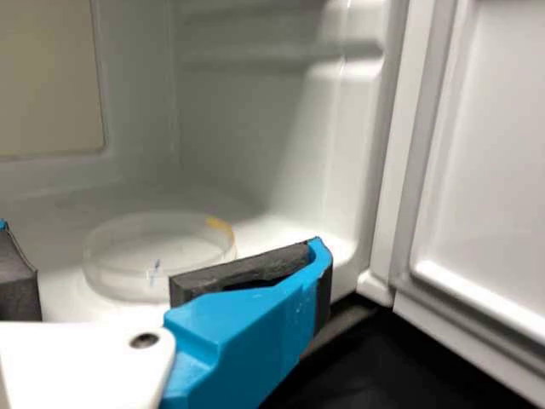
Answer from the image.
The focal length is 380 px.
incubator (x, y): column 281, row 137
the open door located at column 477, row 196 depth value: 0.209 meters
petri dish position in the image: column 149, row 247
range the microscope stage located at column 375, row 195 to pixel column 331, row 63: Not in this picture
